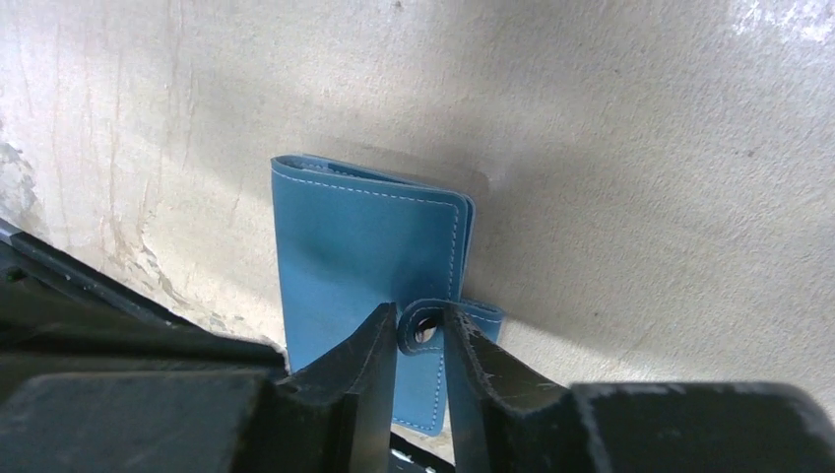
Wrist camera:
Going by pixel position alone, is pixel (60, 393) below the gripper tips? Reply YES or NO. YES
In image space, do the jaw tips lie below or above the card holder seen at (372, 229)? below
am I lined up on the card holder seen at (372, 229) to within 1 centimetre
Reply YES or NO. NO
